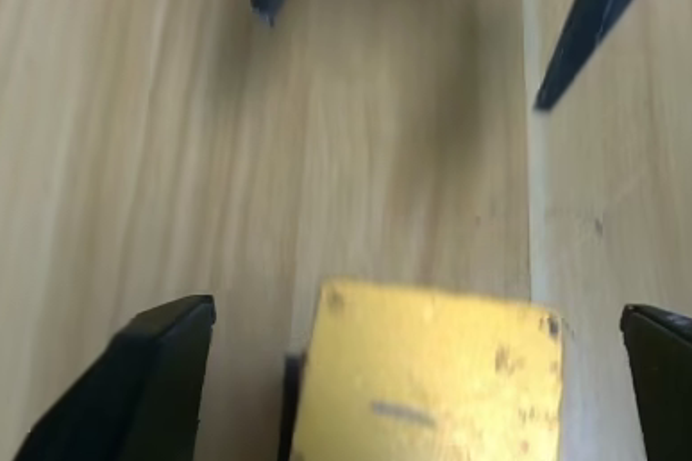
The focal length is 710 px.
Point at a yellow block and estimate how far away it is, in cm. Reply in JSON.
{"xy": [428, 431], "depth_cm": 10.3}
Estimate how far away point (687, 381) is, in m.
0.099
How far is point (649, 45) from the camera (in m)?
0.273
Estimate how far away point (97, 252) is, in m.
0.233
